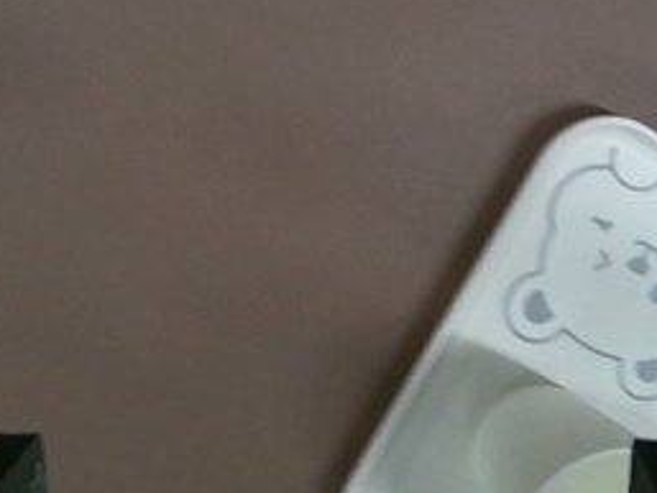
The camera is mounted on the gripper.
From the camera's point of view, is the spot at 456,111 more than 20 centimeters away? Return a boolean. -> true
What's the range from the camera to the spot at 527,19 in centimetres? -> 39.2
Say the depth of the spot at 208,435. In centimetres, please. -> 41.8
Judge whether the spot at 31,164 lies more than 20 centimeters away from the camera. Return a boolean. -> true
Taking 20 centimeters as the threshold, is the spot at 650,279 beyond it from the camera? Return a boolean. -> true
